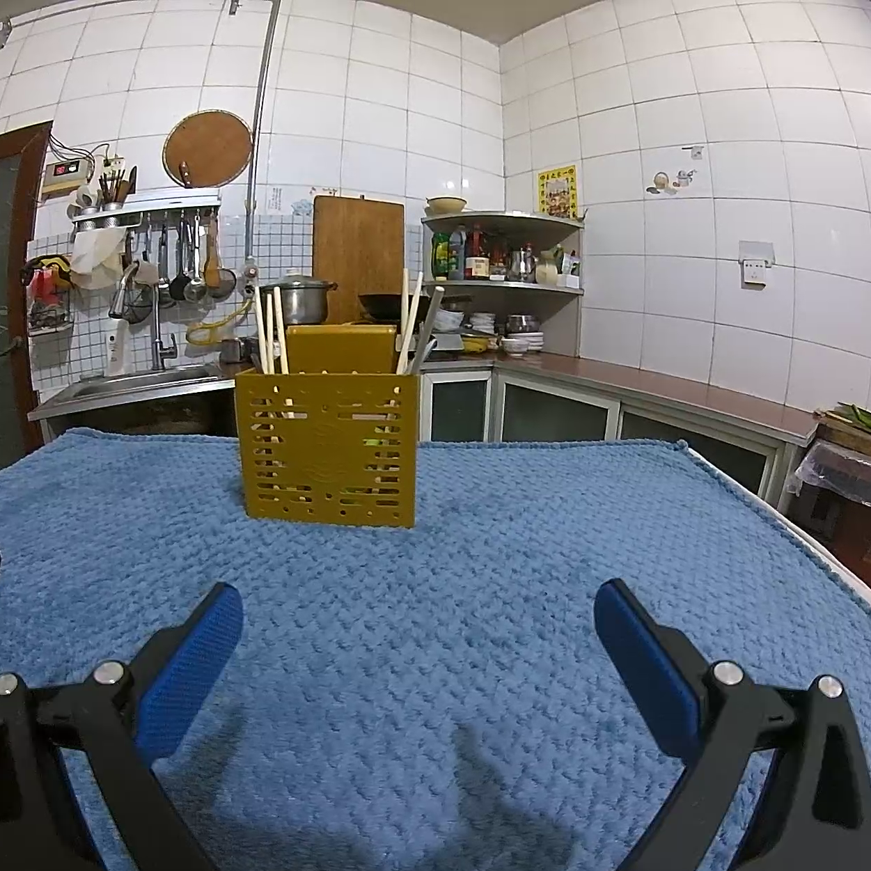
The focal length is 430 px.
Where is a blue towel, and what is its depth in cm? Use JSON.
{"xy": [420, 720], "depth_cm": 17.8}
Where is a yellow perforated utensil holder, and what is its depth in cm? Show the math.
Pixel: (328, 444)
Edge pixels: (239, 445), (416, 451)
Span in pixels = √((416 - 239)² + (451 - 445)²) = 177 px
Actual span ≈ 15.0 cm
Depth = focal length × actual span / span in pixels = 430 × 15.0 / 177 = 36.4 cm
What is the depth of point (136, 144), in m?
1.056
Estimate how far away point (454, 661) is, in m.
0.218
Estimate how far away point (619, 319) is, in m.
1.627
